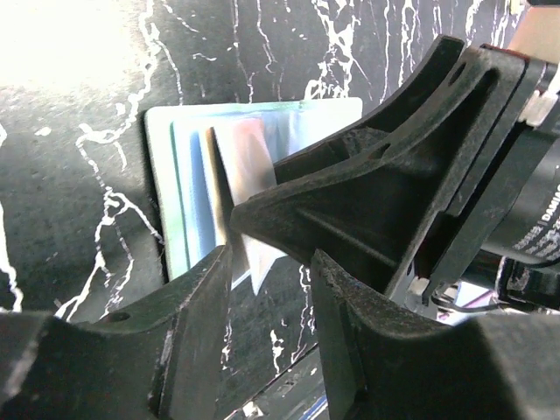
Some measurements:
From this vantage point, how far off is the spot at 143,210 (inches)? around 6.7 inches
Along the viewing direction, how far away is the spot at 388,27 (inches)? around 11.2 inches
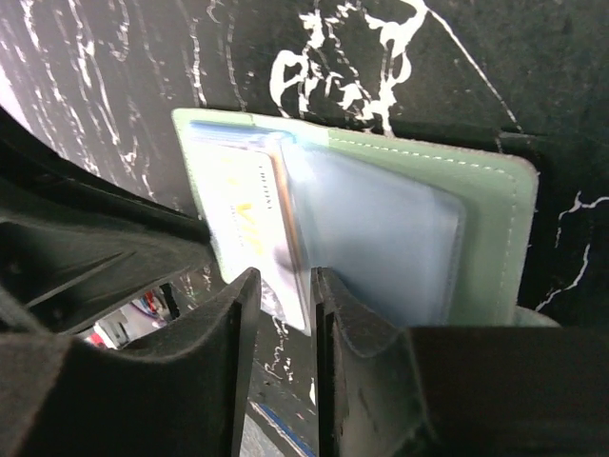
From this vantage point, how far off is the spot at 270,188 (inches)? around 5.5 inches
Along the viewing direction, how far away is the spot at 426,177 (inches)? around 3.8 inches
